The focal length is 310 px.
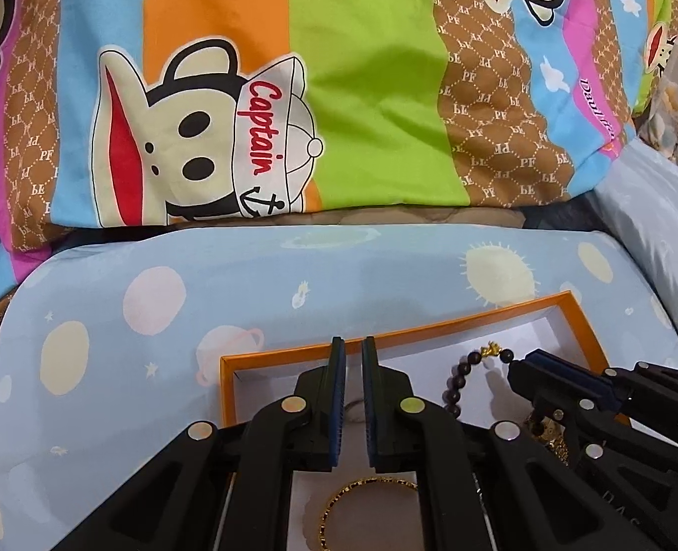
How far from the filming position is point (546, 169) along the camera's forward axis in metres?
0.254

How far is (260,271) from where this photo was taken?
0.189 m

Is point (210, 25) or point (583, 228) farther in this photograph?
point (583, 228)

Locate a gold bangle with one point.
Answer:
(368,530)

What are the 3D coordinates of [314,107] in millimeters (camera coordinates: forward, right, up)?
(237, -23, 145)

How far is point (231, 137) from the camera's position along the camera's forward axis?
22.4 cm

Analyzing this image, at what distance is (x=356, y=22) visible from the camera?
0.661ft

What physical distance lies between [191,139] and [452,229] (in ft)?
0.736

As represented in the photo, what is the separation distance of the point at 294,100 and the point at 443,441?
26.0 cm

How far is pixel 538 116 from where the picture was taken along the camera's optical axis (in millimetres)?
269

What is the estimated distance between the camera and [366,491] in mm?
115

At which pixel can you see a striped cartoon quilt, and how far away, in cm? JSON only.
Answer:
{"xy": [353, 92], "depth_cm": 23.9}

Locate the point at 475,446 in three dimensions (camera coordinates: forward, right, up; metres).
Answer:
(0.065, 0.035, -0.045)

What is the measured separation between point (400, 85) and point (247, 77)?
5.52 inches

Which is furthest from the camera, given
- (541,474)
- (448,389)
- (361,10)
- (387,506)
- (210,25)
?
(361,10)

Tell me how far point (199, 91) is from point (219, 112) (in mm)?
26

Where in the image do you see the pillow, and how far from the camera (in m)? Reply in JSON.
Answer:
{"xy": [153, 300], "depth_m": 0.167}

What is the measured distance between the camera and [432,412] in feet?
0.242

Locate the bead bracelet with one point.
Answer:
[456,380]

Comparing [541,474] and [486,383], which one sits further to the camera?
[486,383]

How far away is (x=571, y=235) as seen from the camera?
0.249m
